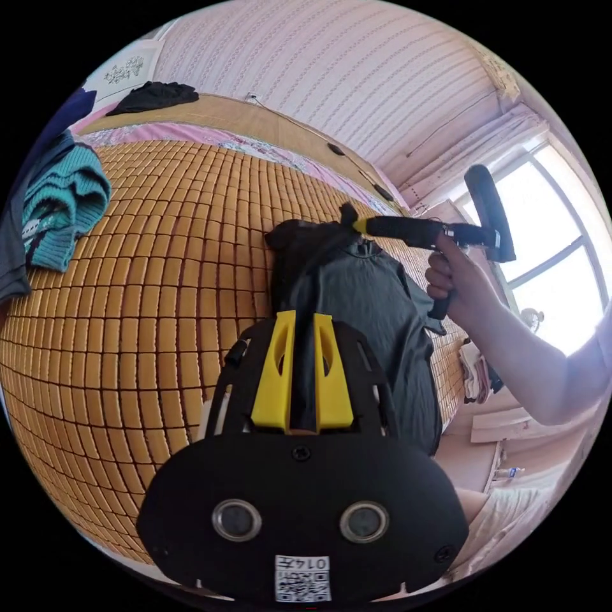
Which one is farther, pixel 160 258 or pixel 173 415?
pixel 160 258

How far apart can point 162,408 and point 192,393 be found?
0.131ft

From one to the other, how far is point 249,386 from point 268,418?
0.017 m

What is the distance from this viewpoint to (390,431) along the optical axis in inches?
2.16

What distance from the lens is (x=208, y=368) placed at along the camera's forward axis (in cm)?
18.0

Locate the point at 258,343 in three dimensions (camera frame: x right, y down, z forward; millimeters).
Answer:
(-27, 17, 93)

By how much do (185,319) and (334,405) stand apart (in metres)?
0.195

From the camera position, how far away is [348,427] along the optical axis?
0.060m

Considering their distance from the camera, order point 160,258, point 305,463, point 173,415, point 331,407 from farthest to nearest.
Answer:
point 160,258 → point 173,415 → point 331,407 → point 305,463

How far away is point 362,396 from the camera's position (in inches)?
2.69

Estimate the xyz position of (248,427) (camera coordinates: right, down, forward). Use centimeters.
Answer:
(-2.3, 4.5, 5.9)

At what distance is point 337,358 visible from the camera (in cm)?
8.6

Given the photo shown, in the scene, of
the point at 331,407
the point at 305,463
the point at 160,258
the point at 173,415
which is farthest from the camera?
the point at 160,258

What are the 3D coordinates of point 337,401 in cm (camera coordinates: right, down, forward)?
(1.2, 3.6, 6.7)

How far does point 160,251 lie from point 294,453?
26.8 centimetres

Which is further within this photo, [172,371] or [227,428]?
[172,371]

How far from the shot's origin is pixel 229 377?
0.243 ft

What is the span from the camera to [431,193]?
1.616 m

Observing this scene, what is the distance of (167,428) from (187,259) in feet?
0.676

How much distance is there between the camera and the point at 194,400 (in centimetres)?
15.8

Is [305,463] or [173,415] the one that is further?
[173,415]

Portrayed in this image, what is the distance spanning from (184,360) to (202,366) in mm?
21

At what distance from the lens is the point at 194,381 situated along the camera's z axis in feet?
0.543
